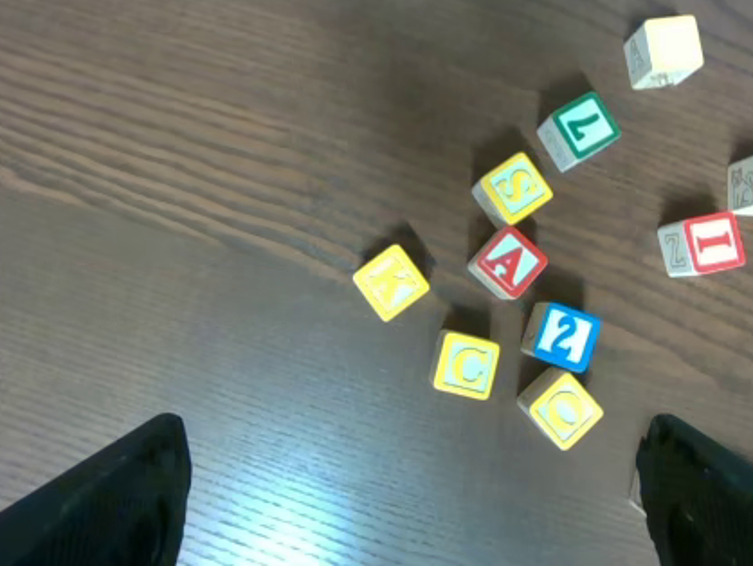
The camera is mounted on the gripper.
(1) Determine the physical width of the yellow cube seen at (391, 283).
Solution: 0.029 metres
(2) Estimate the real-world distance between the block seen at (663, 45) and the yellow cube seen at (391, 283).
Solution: 0.202 metres
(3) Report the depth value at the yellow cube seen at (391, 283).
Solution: 0.305 metres
